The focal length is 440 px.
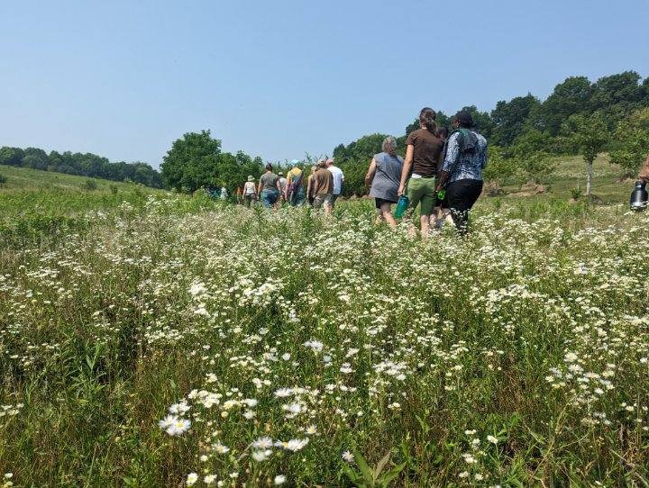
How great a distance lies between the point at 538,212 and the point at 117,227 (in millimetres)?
9388

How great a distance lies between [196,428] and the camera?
2180 millimetres

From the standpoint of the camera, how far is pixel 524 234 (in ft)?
21.3

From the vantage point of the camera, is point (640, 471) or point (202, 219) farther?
point (202, 219)

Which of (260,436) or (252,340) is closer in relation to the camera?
(260,436)

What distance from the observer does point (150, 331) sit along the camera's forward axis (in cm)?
380

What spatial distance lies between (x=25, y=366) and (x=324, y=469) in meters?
2.41

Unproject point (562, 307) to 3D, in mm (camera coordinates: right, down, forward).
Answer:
(1845, 492, 3420)

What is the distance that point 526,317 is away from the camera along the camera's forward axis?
3.49 m

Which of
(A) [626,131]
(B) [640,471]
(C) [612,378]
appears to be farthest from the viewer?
(A) [626,131]

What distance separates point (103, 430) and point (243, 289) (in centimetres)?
152

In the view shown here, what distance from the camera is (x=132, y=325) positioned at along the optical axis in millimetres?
4055

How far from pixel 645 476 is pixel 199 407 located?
7.20 ft

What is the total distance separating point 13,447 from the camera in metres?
2.26

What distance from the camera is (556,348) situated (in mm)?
2994

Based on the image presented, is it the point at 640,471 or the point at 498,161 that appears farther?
the point at 498,161

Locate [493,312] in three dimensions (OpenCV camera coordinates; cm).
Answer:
(145, 59, 379)

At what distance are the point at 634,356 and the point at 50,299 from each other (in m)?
4.66

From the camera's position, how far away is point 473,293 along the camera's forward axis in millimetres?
3986

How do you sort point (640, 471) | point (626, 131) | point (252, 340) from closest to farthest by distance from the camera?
point (640, 471) → point (252, 340) → point (626, 131)

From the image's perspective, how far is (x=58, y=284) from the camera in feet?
14.7

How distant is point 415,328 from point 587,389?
132 centimetres

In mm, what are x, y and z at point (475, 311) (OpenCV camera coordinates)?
(1291, 582, 3779)
